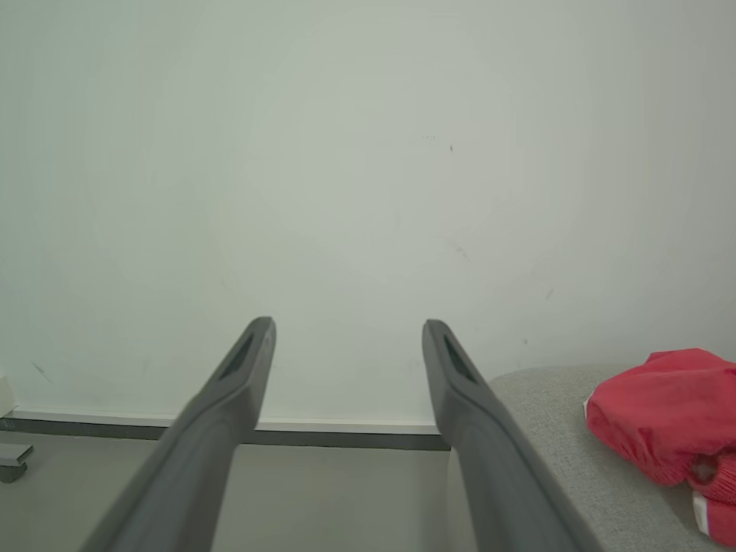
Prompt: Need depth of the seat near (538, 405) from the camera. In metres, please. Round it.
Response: 0.39 metres.

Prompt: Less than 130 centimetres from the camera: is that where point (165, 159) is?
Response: Yes.

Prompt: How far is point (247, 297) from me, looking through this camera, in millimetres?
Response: 698 millimetres.

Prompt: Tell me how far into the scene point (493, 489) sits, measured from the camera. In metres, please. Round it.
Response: 0.06 metres.

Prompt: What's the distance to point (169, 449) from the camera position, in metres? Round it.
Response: 0.06 metres.

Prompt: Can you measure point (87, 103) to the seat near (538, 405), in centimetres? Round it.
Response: 80 centimetres.

